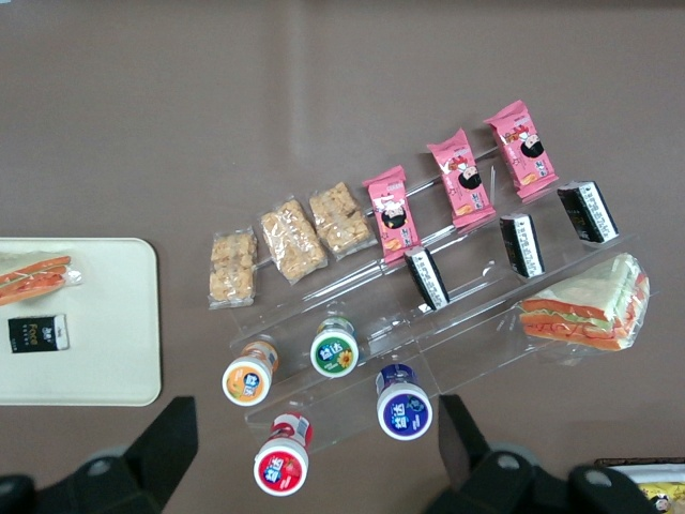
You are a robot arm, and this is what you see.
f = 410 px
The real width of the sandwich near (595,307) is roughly 8.4 centimetres.
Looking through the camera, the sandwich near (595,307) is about 38.9 centimetres away.
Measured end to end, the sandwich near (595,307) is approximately 12.0 centimetres.
